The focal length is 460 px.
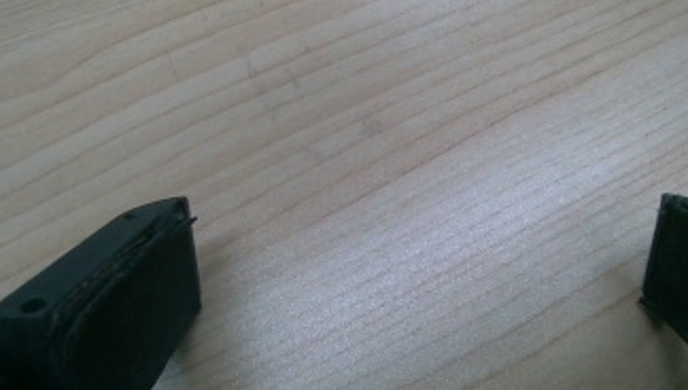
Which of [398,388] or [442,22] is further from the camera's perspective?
[442,22]

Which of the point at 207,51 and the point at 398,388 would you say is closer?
the point at 398,388

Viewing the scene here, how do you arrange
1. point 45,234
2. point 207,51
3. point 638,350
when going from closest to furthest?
point 638,350, point 45,234, point 207,51

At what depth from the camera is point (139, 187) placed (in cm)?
11.2

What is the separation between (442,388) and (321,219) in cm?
4.3

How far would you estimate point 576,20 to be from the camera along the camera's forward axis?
4.96 inches

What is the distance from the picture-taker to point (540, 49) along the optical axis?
0.12 meters

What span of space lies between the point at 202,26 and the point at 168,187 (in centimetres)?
5.1

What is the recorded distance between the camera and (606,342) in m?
0.09

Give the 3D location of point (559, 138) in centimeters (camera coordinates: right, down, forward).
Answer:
(5.3, -1.4, 11.0)

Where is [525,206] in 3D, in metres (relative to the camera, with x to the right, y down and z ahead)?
(0.041, 0.003, 0.103)

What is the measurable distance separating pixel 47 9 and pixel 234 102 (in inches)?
2.71

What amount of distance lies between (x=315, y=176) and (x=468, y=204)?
3.6 centimetres

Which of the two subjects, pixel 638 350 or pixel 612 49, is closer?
pixel 638 350

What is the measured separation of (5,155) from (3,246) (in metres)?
0.03

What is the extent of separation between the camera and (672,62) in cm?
11.7

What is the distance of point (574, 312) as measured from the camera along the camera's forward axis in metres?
0.09

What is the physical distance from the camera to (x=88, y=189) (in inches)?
4.44

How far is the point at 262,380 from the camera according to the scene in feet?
0.30

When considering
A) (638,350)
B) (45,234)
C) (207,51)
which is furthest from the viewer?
(207,51)

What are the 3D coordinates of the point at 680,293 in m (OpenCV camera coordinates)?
(0.057, 0.017, 0.074)

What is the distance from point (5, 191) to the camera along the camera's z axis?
114 mm

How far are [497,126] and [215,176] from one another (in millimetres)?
70
